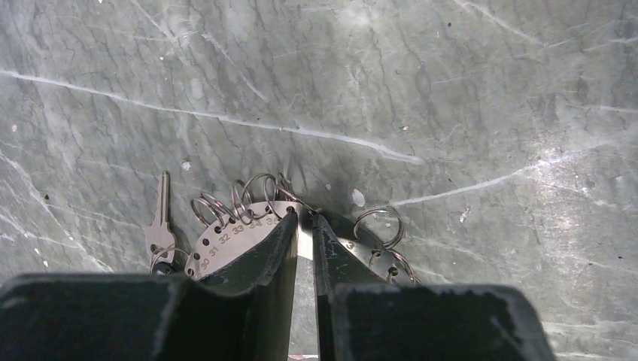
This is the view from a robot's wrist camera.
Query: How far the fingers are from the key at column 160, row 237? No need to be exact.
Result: Around 0.10 m to the key at column 160, row 237.
